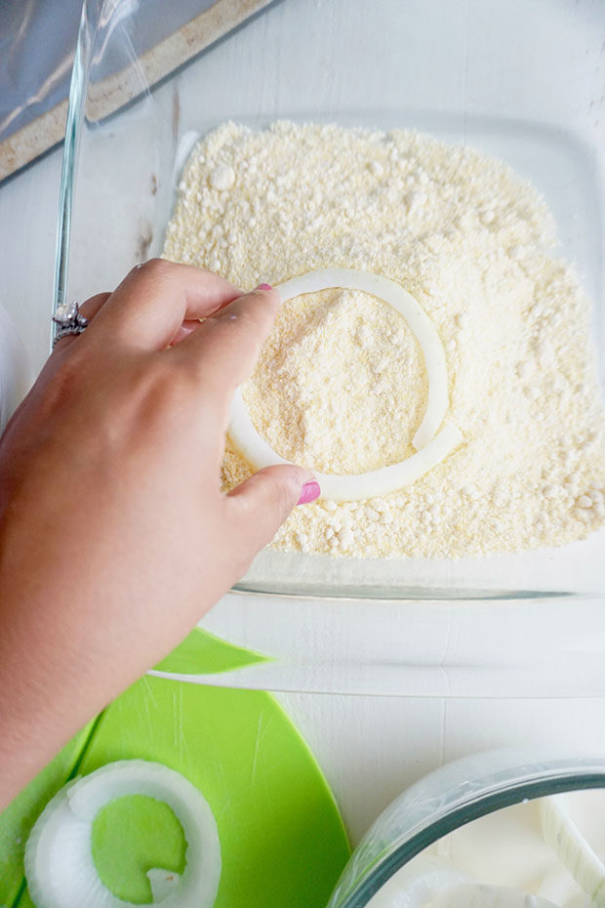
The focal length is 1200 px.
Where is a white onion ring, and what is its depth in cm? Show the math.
Location: (430, 419)
Endpoints: (352, 499), (382, 276)
Span in pixels = sqrt((382 - 352)^2 + (499 - 276)^2) = 225 px
Actual span ≈ 8.2 cm
Distance from the camera = focal length * actual span / span in pixels = 1200 * 8.2 / 225 = 43.7 cm
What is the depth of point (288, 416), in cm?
43.7
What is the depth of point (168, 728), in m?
0.498
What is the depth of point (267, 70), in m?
0.496
